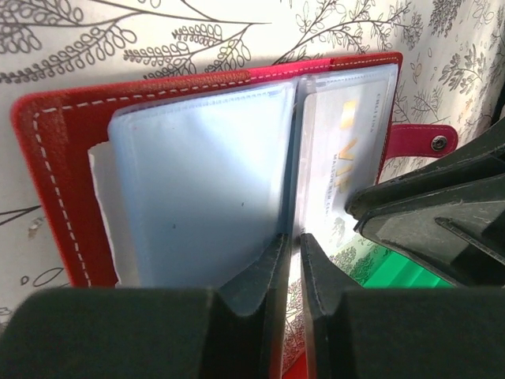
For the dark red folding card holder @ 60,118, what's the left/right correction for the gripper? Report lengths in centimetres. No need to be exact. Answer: Left by 5 cm
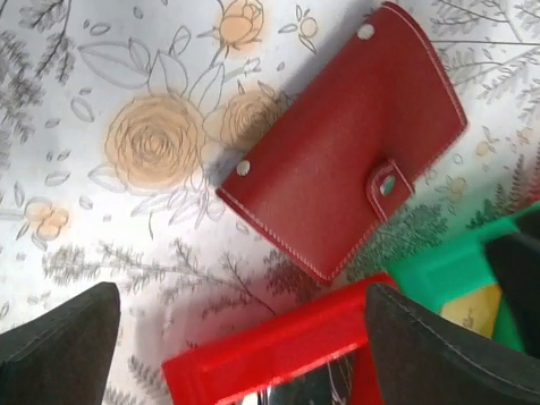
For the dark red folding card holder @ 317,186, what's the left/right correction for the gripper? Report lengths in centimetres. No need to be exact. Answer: Right by 3 cm
